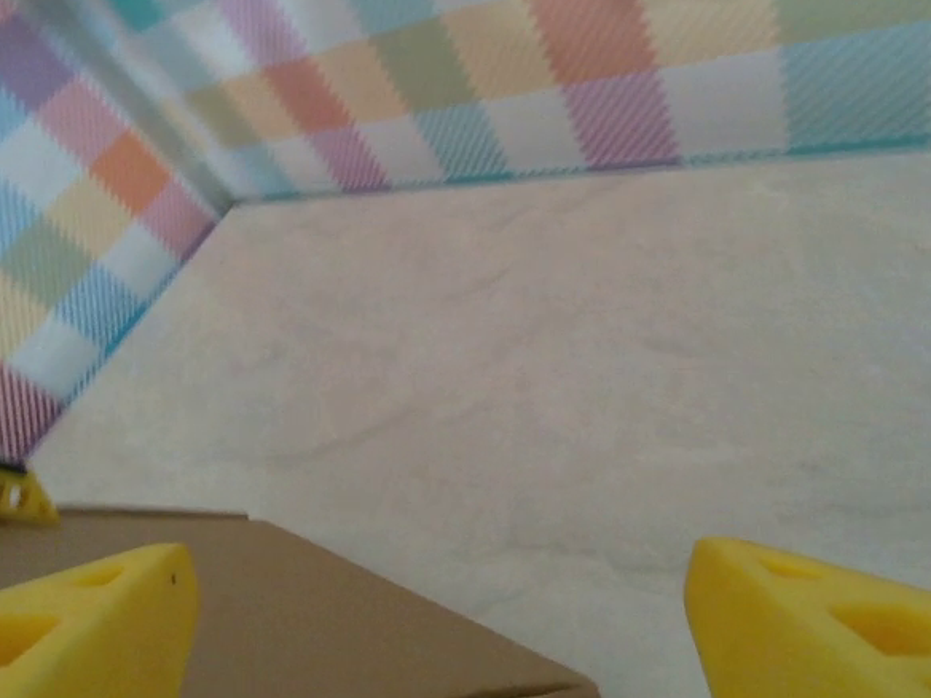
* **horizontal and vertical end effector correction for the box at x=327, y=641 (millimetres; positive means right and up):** -42, -141
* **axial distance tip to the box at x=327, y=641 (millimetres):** 98
